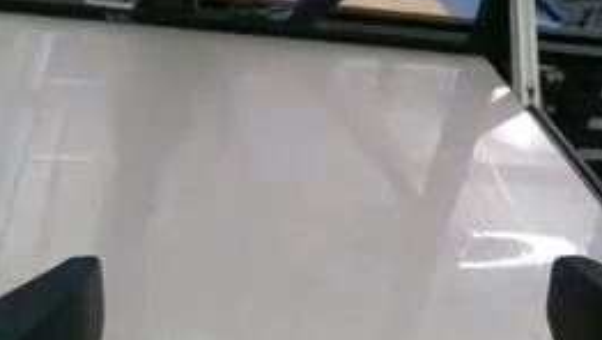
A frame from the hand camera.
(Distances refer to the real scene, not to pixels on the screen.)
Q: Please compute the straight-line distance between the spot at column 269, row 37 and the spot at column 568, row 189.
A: About 35.4cm apart.
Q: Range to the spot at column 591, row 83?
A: The depth is 97.7cm.
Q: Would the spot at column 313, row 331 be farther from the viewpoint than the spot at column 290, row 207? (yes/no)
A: no
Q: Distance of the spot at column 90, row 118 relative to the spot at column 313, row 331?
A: About 28.0cm.
